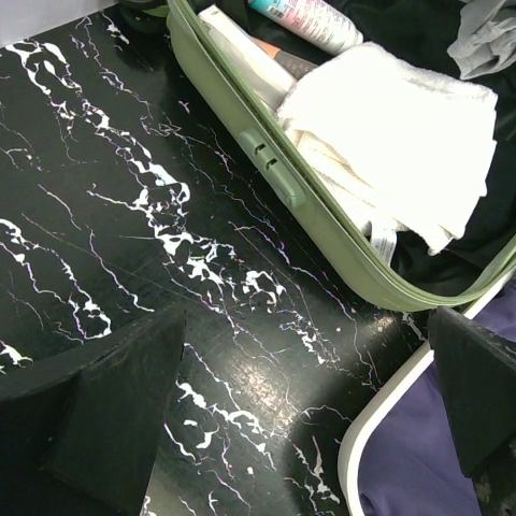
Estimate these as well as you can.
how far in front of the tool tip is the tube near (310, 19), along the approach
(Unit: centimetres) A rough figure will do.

approximately 42 centimetres

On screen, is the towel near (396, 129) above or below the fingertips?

above

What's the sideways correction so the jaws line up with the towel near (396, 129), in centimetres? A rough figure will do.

9 centimetres to the right

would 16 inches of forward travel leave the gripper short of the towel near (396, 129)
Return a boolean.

false

